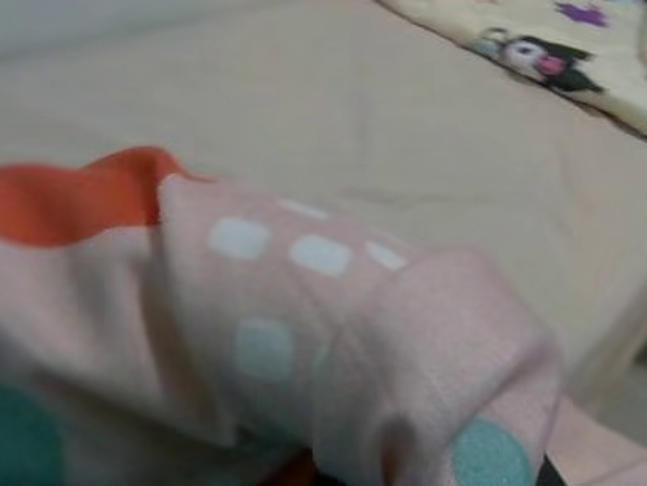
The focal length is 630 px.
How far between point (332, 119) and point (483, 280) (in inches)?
34.54

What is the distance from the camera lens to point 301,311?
0.246ft

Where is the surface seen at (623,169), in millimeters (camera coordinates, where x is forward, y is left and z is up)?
(924, -456, 112)

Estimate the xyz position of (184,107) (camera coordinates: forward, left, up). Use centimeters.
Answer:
(91.2, 19.3, 19.0)

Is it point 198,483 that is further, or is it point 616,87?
point 616,87

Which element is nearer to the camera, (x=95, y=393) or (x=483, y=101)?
(x=95, y=393)

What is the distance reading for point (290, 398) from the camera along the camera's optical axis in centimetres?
7.5

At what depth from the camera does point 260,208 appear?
3.65 inches

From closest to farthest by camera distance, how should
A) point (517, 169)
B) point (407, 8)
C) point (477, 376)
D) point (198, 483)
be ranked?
point (477, 376) → point (198, 483) → point (517, 169) → point (407, 8)

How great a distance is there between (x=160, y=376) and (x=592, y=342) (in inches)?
28.63

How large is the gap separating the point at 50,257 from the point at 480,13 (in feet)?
4.137

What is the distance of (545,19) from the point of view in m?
1.243

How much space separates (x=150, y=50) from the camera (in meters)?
1.019

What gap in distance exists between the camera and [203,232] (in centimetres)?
8.7

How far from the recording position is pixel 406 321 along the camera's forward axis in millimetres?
68

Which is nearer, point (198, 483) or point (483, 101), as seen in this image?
point (198, 483)

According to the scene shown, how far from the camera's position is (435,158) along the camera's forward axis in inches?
35.12

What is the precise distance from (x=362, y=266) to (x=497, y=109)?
1.007 metres

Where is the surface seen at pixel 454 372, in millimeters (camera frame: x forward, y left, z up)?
(64, -14, -13)

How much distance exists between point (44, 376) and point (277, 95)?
2.999 ft

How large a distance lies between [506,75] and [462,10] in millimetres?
195

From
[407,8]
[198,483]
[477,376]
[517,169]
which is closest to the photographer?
[477,376]

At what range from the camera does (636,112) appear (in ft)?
3.246
